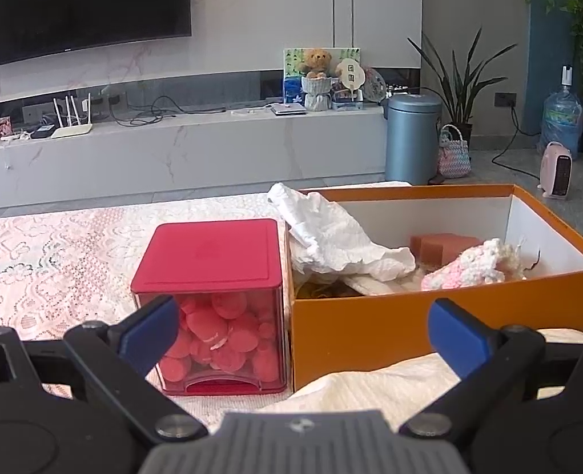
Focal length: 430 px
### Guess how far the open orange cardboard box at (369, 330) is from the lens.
1.0 feet

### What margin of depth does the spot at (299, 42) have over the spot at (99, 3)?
1.1 feet

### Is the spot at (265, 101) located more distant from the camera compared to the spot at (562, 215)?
Yes

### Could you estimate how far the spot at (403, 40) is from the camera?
6.5 feet

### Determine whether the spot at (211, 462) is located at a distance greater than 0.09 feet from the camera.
Yes

